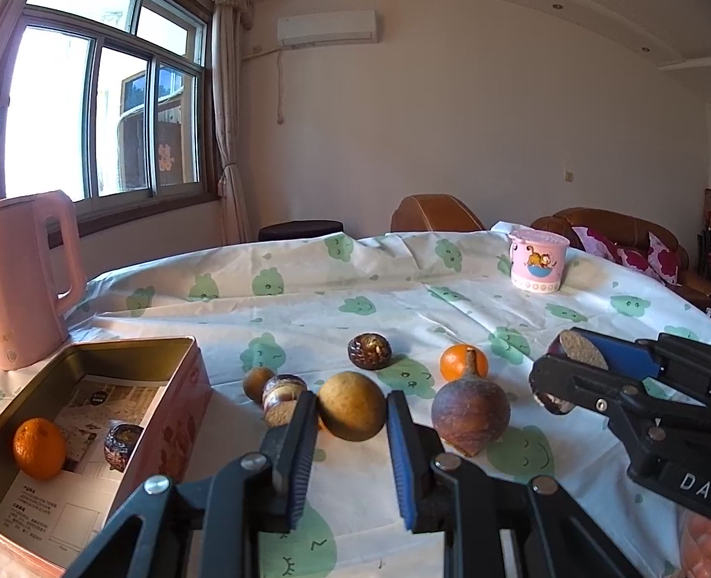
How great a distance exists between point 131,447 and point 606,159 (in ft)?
11.615

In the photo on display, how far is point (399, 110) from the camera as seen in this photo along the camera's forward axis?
226.7 centimetres

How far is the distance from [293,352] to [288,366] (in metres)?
0.024

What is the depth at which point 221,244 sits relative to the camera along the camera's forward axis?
228.9 cm

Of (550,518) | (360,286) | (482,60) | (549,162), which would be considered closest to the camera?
(550,518)

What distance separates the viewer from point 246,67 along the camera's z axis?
7.098 ft

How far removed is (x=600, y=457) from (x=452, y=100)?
2.708m

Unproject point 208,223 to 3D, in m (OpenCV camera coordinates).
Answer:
(-1.027, -0.477, 2.087)

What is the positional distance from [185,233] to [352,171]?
53.18 inches

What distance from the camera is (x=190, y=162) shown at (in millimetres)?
1994

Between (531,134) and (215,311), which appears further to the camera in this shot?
(531,134)

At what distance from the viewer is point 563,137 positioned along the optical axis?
2.205 meters

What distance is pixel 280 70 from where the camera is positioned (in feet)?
7.150

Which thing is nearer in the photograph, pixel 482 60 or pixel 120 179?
pixel 120 179

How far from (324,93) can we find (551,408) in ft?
8.840

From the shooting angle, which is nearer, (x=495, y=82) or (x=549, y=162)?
(x=495, y=82)

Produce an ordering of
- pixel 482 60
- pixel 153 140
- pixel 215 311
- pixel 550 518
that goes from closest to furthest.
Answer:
pixel 550 518
pixel 215 311
pixel 153 140
pixel 482 60

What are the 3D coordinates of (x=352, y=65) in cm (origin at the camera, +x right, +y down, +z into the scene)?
(-2.1, -181.0, 215.7)

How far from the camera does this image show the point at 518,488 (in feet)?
0.213

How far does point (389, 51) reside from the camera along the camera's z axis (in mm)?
2097

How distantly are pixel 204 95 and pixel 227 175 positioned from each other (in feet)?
2.248

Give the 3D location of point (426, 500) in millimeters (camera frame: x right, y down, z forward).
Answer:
(17, 51, 65)

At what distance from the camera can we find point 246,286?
42.7 centimetres
